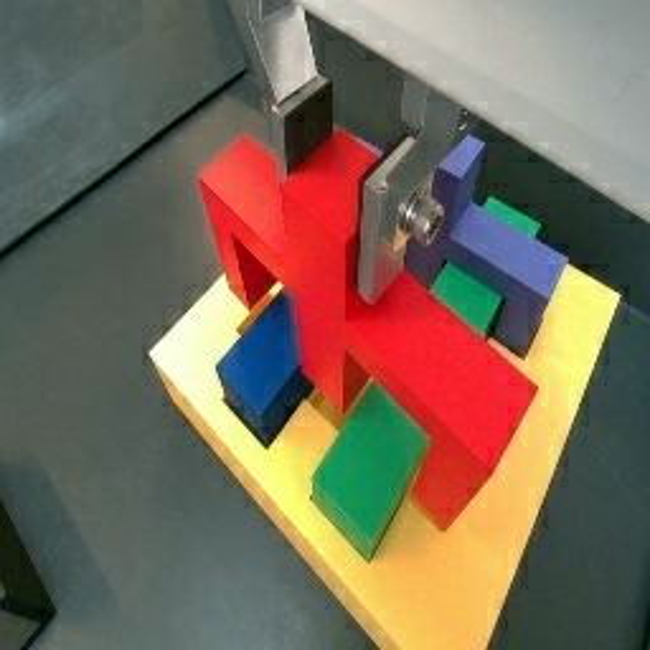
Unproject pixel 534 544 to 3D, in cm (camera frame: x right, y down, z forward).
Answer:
(13.8, 10.5, 25.1)

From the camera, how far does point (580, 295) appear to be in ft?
0.89

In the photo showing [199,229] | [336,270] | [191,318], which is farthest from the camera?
[199,229]

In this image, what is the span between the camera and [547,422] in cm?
23.0

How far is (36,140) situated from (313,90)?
0.40 metres

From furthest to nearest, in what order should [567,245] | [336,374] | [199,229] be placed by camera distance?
[199,229], [567,245], [336,374]

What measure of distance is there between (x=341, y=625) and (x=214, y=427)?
117mm

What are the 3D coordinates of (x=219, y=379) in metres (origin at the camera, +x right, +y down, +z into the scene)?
(-0.059, 0.025, 0.237)

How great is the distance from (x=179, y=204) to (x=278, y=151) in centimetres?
30.4

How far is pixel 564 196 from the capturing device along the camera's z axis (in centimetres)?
32.4

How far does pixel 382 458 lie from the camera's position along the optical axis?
195 millimetres

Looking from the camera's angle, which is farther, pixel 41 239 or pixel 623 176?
pixel 41 239

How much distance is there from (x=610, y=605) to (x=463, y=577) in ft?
0.37

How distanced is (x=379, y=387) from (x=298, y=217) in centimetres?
9.9

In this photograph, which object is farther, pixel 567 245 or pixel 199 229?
pixel 199 229

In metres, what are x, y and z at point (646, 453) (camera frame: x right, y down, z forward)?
(0.230, 0.068, 0.275)

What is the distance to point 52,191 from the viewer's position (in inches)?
15.82

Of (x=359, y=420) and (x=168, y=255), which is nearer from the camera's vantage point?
(x=359, y=420)

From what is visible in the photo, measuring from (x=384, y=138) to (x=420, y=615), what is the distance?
34.9 cm

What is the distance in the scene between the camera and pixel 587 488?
26.5 cm

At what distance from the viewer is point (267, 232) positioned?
0.574 feet

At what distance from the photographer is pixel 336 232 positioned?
0.13 m

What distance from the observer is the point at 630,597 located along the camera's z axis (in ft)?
0.77
